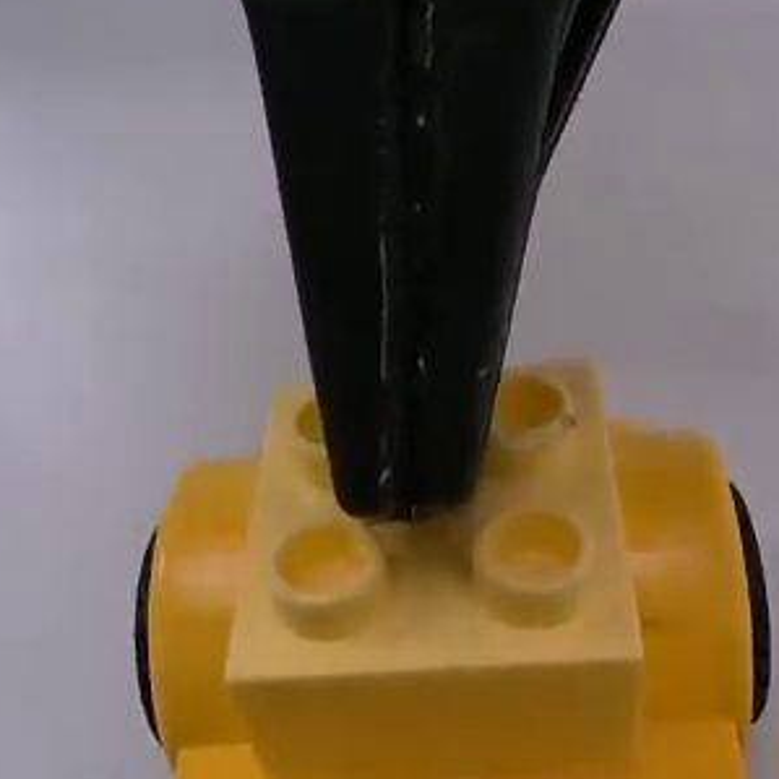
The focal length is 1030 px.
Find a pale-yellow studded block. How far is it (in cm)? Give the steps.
Location: (446, 715)
Opposite edges: (240, 598), (629, 569)
Apparent span = sqrt((629 - 240)^2 + (598 - 569)^2) = 390 px
Physical span ≈ 3.3 cm
Depth = focal length * physical span / apparent span = 1030 * 3.3 / 390 = 8.7 cm
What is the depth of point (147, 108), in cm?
23.8
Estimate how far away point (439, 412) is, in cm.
7.7
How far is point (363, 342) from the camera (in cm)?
7.4
